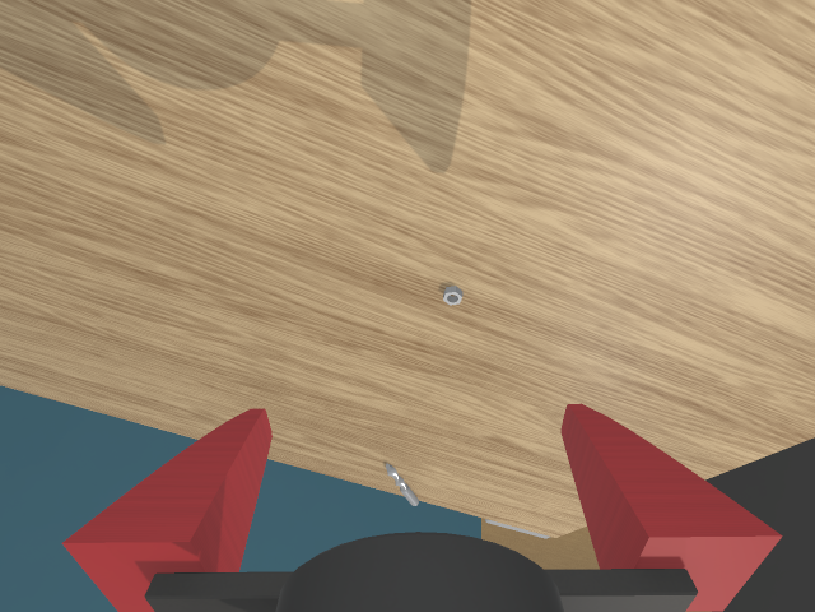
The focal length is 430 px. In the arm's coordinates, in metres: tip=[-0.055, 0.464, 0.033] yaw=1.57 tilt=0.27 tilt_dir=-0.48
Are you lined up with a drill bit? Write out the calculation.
Drill bit: pixel (403, 485)
Where the gripper would land: (436, 251)
Offset right in the picture ≈ -0.025 m
Offset up in the picture ≈ -0.296 m
Picture right, in the arm's axes = (cos(yaw), sin(yaw)) = (cos(1.57), sin(1.57)) = (0.001, 1.000)
Picture up, in the arm's axes = (-sin(yaw), cos(yaw)) = (-1.000, 0.001)
Move = offset right × picture right + offset up × picture up = -0.025 × (0.001, 1.000) + (-0.296) × (-1.000, 0.001) = (0.296, -0.025) m
Goal = tip + move = (-0.055, 0.464) + (0.296, -0.025) = (0.241, 0.439) m
Length of the move = √(0.296² + (-0.025)²) = 0.297 m
Lined up (within 0.02 m)? 0.297 ≥ 0.02, so no
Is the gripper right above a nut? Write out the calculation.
Nut: pixel (455, 297)
Where the gripper would land: (436, 251)
Offset right in the picture ≈ 0.012 m
Offset up in the picture ≈ -0.031 m
Picture right, in the arm's axes = (cos(yaw), sin(yaw)) = (cos(1.57), sin(1.57)) = (0.001, 1.000)
Picture up, in the arm's axes = (-sin(yaw), cos(yaw)) = (-1.000, 0.001)
Move = offset right × picture right + offset up × picture up = 0.012 × (0.001, 1.000) + (-0.031) × (-1.000, 0.001) = (0.031, 0.012) m
Goal = tip + move = (-0.055, 0.464) + (0.031, 0.012) = (-0.024, 0.476) m
Length of the move = √(0.031² + 0.012²) = 0.033 m
Lined up (within 0.02 m)? 0.033 ≥ 0.02, so no
